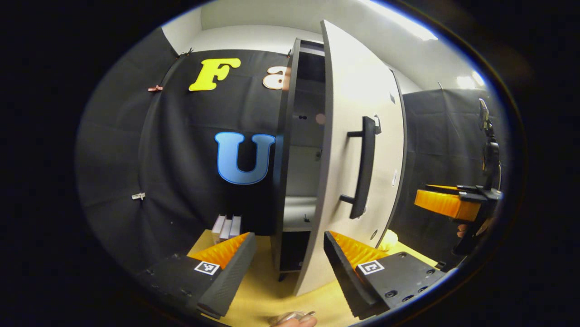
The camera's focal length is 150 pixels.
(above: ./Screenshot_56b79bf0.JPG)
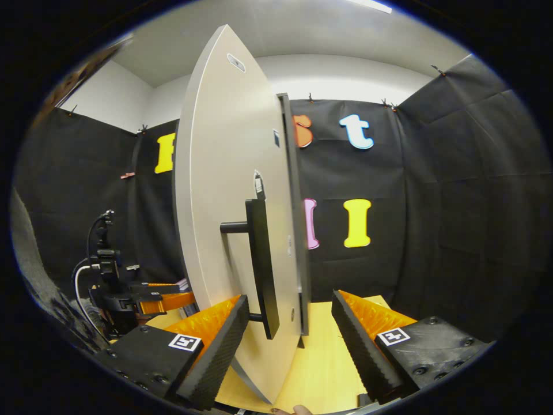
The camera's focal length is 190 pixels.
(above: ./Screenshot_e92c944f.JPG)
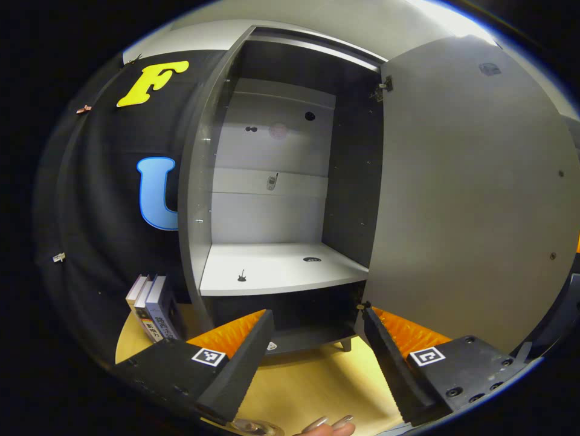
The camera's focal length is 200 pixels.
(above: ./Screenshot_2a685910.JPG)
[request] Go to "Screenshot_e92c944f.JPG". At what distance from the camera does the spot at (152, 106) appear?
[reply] Around 109.8cm.
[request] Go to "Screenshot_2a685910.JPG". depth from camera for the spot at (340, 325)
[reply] Approximately 43.9cm.
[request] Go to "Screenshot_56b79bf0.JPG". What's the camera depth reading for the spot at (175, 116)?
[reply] I'd say 57.8cm.
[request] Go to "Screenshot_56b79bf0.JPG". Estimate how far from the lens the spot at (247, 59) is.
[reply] Looks like 66.2cm.
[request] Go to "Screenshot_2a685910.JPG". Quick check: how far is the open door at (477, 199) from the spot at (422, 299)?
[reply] Close to 20.4cm.
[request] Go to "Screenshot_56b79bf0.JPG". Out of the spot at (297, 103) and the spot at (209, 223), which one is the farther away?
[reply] The spot at (209, 223) is deeper.
